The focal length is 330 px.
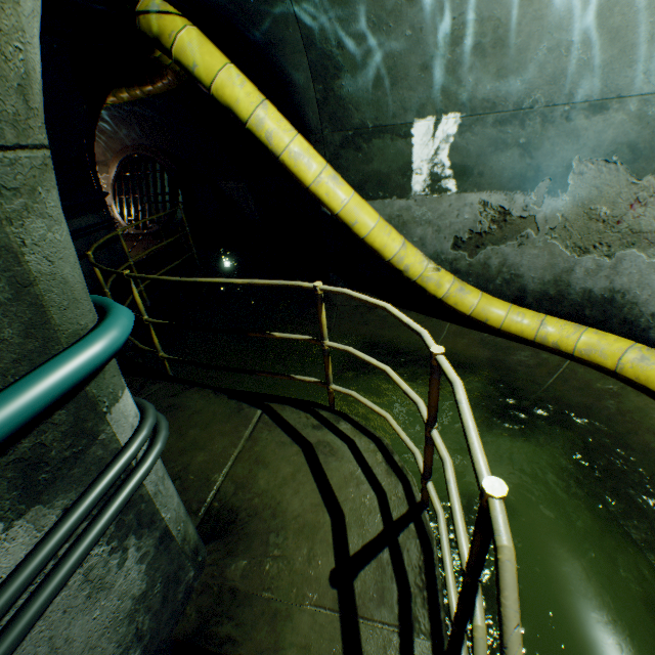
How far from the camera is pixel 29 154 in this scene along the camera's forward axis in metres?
0.92

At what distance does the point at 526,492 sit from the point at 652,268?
271 cm

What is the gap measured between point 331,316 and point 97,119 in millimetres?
5707

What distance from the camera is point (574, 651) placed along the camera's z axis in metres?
2.23

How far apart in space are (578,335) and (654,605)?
2609 mm

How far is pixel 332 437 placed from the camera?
277 cm

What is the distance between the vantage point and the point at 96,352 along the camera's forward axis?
1.09 metres

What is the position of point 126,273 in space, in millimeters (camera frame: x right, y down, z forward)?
(-1955, -522, 3184)

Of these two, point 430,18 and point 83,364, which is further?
point 430,18

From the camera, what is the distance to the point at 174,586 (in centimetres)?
173

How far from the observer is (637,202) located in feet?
11.2

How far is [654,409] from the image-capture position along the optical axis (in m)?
3.44

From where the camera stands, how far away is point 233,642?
1683 millimetres

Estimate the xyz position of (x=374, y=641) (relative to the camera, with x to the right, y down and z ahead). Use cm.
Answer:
(23, 157, 163)

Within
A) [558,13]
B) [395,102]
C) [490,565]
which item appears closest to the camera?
[490,565]

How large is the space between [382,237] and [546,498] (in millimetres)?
3404

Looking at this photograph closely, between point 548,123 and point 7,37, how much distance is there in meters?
4.59

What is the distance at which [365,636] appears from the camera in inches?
65.1

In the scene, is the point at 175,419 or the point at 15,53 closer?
the point at 15,53

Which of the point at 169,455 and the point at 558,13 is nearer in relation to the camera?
the point at 169,455

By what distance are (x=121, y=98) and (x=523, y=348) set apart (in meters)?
10.1

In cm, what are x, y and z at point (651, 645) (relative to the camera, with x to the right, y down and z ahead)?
(220, 215, 222)

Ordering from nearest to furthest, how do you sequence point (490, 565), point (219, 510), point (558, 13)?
point (219, 510)
point (490, 565)
point (558, 13)
